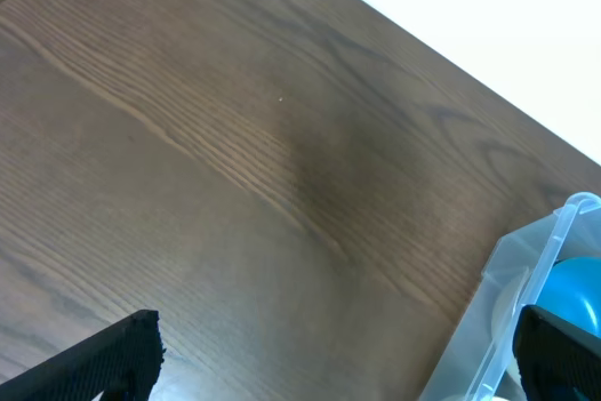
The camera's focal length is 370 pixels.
Q: what's the side-to-side gap from the fingers to the container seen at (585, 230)
A: 28.3 cm right.
Q: would 40 cm of forward travel leave the gripper short of the container
A: No.
